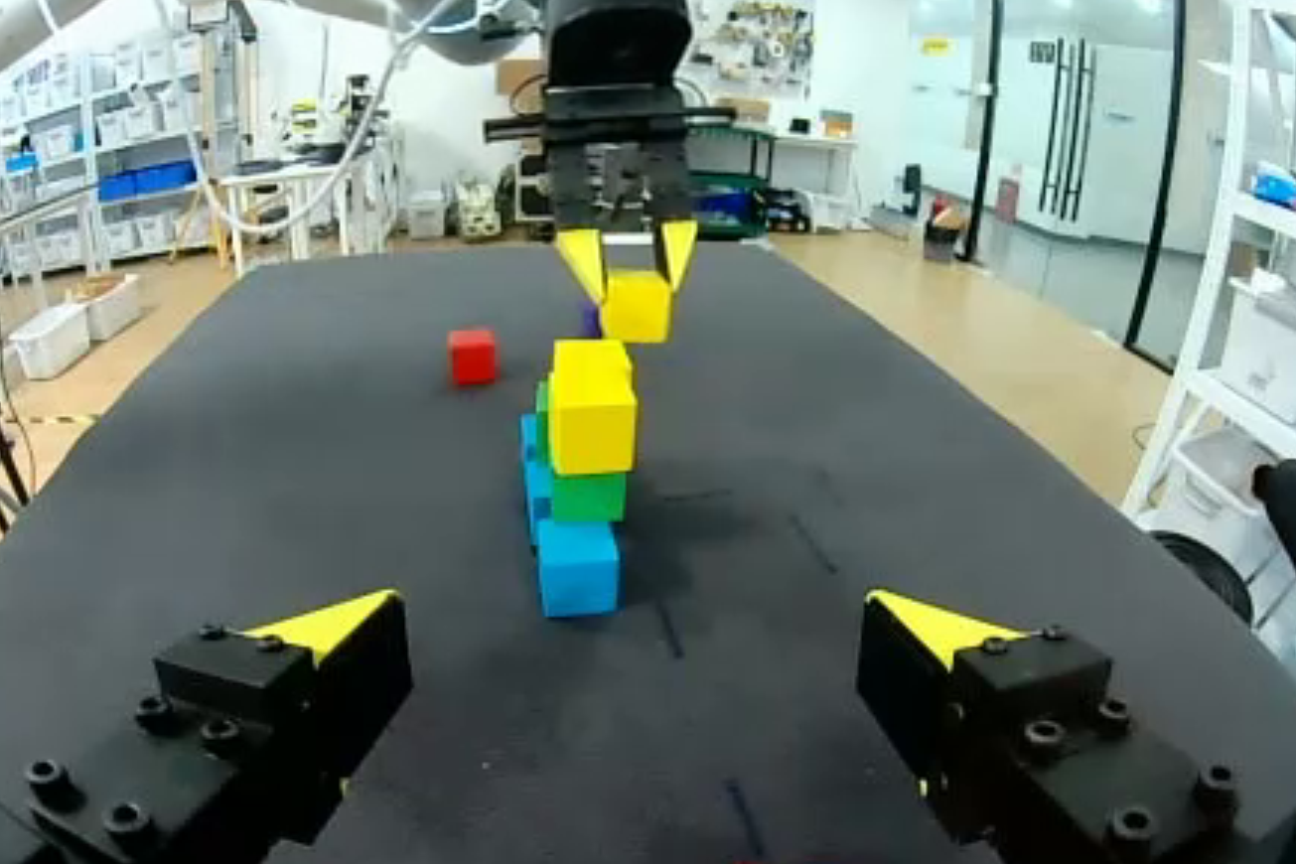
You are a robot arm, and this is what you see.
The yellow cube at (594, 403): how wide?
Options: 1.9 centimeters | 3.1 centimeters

3.1 centimeters

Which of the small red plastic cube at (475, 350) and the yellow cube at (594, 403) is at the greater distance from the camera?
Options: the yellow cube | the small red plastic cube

the small red plastic cube

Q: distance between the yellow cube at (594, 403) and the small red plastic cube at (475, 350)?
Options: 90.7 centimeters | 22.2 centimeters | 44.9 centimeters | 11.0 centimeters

22.2 centimeters

